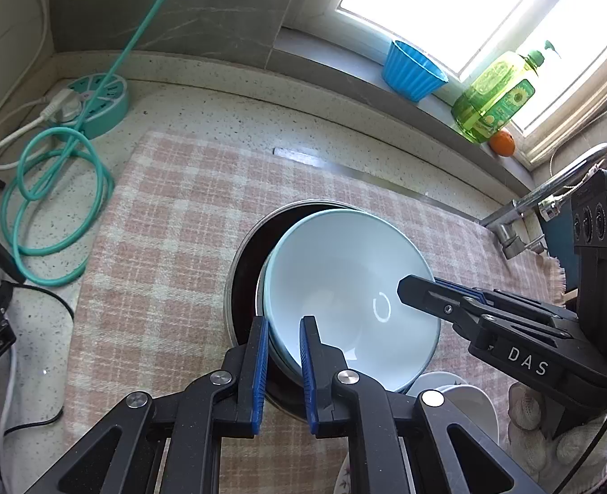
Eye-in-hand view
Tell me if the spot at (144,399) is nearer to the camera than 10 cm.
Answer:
Yes.
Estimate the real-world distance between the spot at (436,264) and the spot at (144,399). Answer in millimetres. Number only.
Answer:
332
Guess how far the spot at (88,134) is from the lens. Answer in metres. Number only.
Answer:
0.229
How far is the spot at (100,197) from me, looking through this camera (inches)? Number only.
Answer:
8.3
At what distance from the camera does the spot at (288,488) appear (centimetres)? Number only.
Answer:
15.8
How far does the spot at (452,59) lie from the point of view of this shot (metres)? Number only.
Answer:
0.407
